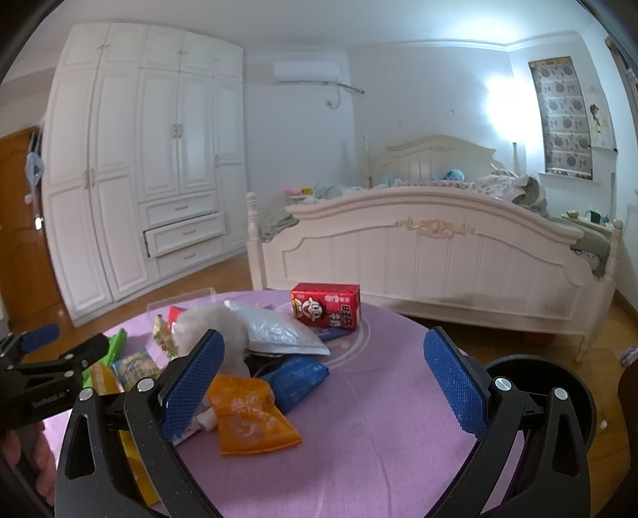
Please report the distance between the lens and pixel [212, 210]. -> 228.9 cm
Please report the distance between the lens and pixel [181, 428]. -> 6.1 cm
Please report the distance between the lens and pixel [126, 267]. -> 154.6 cm
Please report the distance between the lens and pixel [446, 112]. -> 220.1 cm
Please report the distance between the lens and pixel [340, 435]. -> 16.8 cm
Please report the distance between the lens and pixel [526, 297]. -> 76.1 cm
